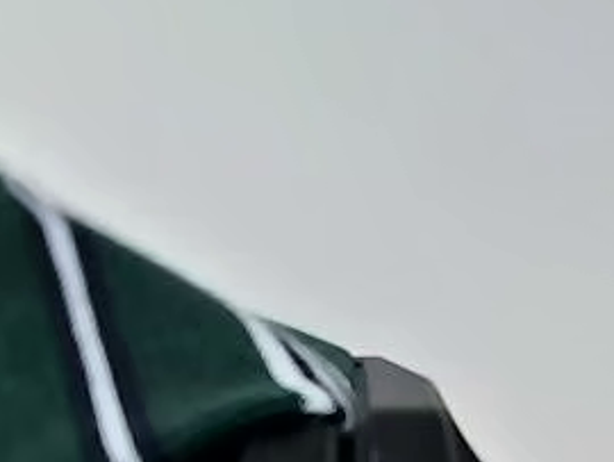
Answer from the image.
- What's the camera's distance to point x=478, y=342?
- 53.4 cm
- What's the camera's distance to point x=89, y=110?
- 52.4 cm
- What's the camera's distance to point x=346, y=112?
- 52.4 cm
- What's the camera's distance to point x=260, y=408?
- 6.9 cm
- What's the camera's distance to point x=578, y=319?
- 53.0 cm
